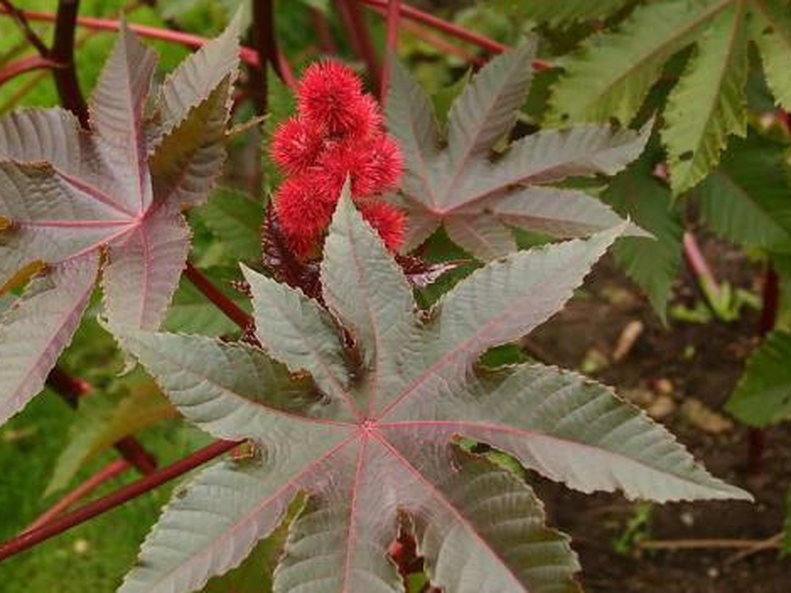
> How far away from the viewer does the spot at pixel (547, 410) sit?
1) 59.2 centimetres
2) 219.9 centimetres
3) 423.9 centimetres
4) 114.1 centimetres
1
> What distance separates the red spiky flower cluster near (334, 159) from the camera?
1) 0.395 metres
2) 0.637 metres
2
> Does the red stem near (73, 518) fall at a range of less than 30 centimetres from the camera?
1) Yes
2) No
2
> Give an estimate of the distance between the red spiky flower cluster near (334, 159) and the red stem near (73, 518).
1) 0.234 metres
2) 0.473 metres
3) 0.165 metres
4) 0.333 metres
3
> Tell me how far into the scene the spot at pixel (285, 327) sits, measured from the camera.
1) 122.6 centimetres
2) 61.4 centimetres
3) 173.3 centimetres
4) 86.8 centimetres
2
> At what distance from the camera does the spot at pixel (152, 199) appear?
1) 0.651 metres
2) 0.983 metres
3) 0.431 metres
1
